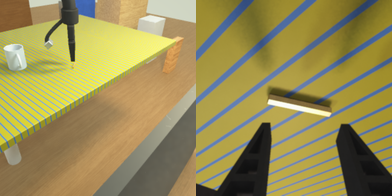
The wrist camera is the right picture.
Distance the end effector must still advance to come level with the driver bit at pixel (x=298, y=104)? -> Roughly 2.7 cm.
